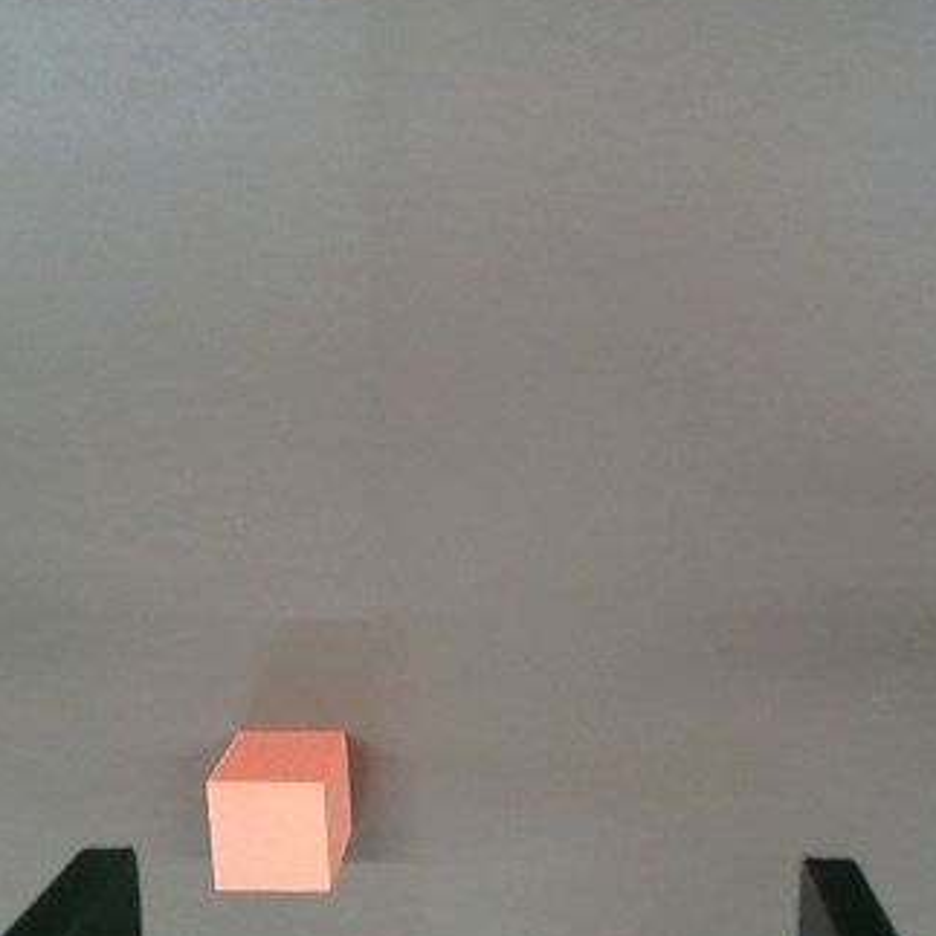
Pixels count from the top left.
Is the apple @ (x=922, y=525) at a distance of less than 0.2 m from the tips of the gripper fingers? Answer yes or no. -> Can't see any apple.
